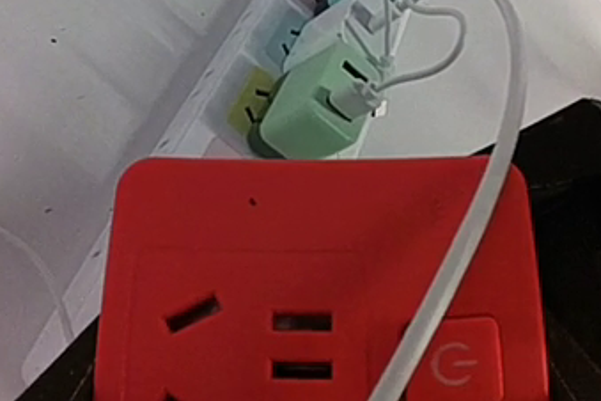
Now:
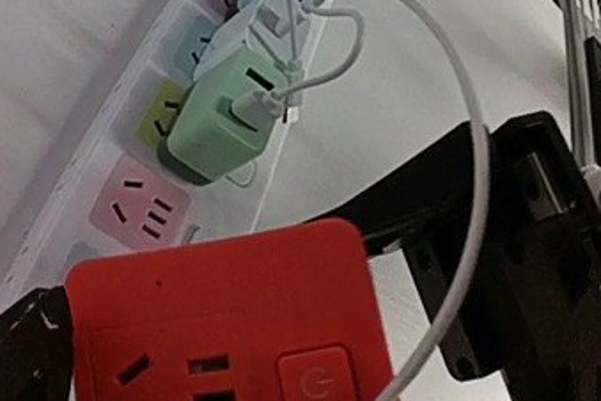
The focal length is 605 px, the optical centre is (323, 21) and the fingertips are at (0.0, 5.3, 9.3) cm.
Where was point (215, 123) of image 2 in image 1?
[312, 110]
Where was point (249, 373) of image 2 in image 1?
[356, 340]
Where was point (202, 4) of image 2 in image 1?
out of view
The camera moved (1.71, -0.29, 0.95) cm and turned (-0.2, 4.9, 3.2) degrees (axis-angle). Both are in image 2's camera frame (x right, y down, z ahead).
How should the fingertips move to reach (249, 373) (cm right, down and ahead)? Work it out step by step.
Match in image 1: (356, 340)
Lens distortion: too large to triangulate
Depth ≈ 9.1 cm
Right of the camera ≈ -1.3 cm
Down from the camera ≈ 6.0 cm
Offset = (right, down, depth) − fingertips = (-1.3, 6.0, 9.1) − (0.0, 5.3, 9.3) = (-1.3, 0.7, -0.2) cm
Between the fingers? yes
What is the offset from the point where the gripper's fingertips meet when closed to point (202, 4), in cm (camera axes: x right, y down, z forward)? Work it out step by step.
Match in image 1: out of view, so can't triangulate
Depth ≈ 28.8 cm
Right of the camera = (x − centre x) × depth ÷ focal length = (202 − 323) × 28.8 ÷ 605 = -5.8 cm
Down from the camera = (y − centre y) × depth ÷ focal length = (4 − 21) × 28.8 ÷ 605 = -0.8 cm
Offset = (right, down, depth) − fingertips = (-5.8, -0.8, 28.8) − (0.0, 5.3, 9.3) = (-5.8, -6.1, 19.5) cm
Between the fingers? no
